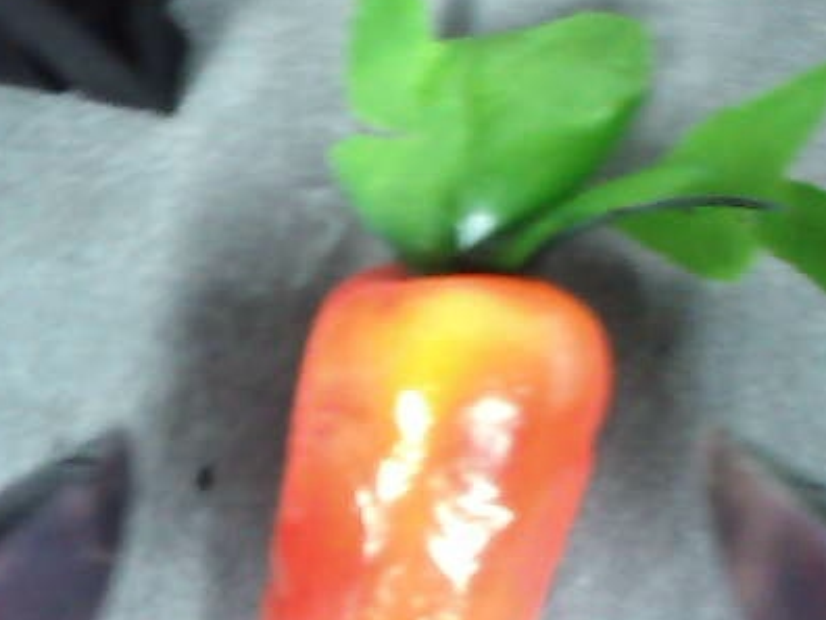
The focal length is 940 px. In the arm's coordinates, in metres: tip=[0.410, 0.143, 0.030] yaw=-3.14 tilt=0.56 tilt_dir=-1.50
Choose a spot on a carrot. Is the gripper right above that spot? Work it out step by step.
Carrot: at (455, 383)
Spot straight below the gripper: (422, 452)
Offset right in the image: about 0.004 m
Offset up in the image: about 0.008 m
Image right, in the arm's axes = (cos(yaw), sin(yaw)) = (cos(-3.14), sin(-3.14)) = (-1.000, -0.002)
Image up, in the arm's axes = (-sin(yaw), cos(yaw)) = (0.002, -1.000)
Move = offset right * image right + offset up * image up = 0.004 * (-1.000, -0.002) + 0.008 * (0.002, -1.000) = (-0.004, -0.008) m
New position = tip + move = (0.410, 0.143) + (-0.004, -0.008) = (0.406, 0.135) m
Distance to move = sqrt((-0.004)^2 + (-0.008)^2) = 0.009 m
Lined up (within 0.02 m)? 0.009 < 0.02, so yes
